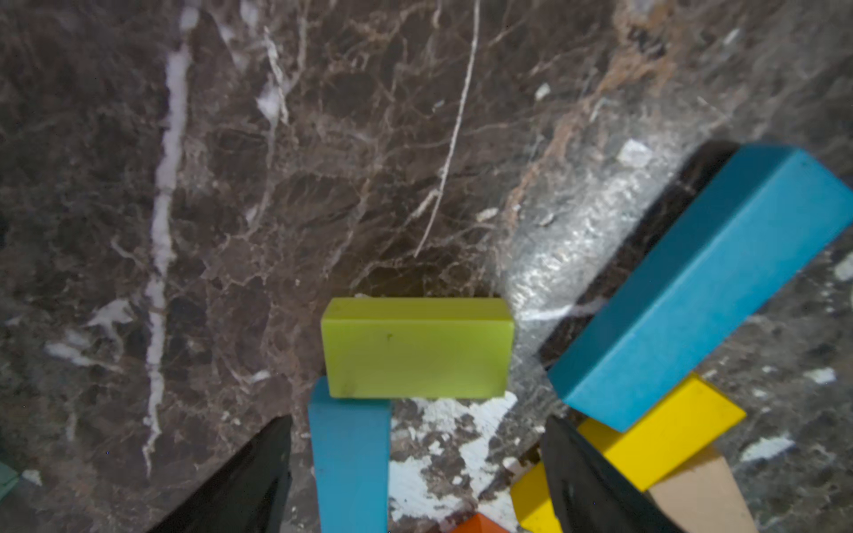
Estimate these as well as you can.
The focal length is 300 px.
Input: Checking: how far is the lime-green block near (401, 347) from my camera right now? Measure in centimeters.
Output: Approximately 9.5 cm
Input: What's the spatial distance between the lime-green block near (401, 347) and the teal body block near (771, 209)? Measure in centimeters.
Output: Approximately 10.5 cm
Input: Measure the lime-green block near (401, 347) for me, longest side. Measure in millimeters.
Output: Approximately 59 mm
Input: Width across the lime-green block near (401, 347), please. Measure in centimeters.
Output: Approximately 3.1 cm
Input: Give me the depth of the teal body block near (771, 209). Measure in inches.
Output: Approximately 3.0 in
